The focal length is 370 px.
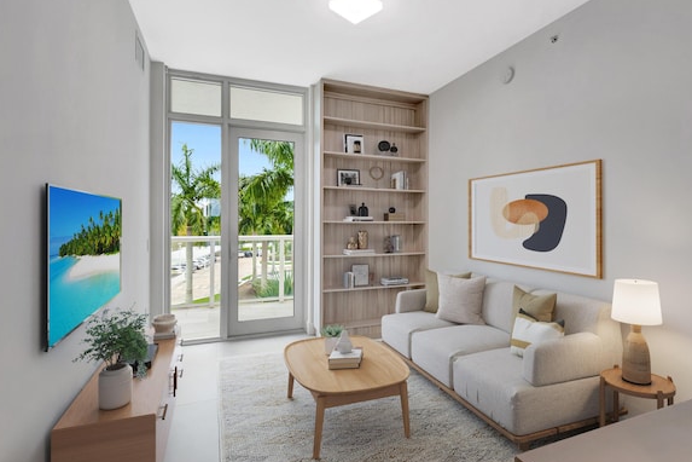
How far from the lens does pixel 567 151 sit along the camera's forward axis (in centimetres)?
282

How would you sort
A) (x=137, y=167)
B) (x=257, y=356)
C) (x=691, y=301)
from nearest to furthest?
(x=691, y=301) → (x=137, y=167) → (x=257, y=356)

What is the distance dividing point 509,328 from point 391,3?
2.72 m

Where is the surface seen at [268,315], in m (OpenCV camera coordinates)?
(-0.91, 0.99, 4.42)

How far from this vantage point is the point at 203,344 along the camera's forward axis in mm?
4085

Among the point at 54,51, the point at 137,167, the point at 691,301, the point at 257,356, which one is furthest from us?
the point at 257,356

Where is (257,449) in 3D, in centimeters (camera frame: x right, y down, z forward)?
(-52, 129, 223)

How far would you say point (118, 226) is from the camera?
2384 millimetres

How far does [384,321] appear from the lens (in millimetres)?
3690

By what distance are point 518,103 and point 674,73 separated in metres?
1.19

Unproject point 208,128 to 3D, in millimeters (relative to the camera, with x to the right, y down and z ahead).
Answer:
(-1535, -1142, 4119)

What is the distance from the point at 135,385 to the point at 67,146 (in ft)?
3.91

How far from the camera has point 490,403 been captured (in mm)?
2240

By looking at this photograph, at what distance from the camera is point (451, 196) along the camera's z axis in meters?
4.19

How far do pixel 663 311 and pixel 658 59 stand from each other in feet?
5.06

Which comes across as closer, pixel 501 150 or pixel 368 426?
pixel 368 426

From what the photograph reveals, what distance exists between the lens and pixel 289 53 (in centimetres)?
350

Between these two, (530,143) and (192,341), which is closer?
(530,143)

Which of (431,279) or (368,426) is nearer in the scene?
(368,426)

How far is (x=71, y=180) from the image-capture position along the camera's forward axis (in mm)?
1710

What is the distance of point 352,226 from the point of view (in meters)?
4.53

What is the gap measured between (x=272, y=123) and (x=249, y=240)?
4.55 feet

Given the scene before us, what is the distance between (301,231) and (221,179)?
1.09 meters
